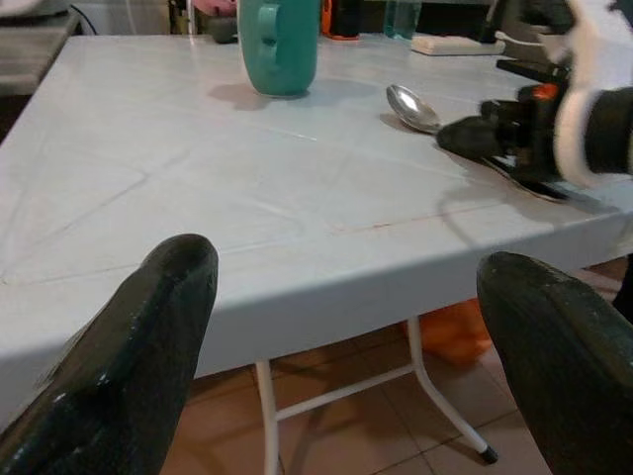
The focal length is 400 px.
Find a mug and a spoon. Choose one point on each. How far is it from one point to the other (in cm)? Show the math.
Mug: pixel (280, 45), depth ≈ 35.9 cm
Spoon: pixel (412, 107), depth ≈ 35.1 cm
Offset across the image ≈ 13.1 cm
Depth offset = 35.9 - 35.1 = 0.8 cm
Straight-line distance = √(offset across the image² + depth offset²) = √(13.1² + 0.8²) = 13.1 cm
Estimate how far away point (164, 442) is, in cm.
7.0
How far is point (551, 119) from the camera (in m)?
0.236
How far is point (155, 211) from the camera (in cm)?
21.2
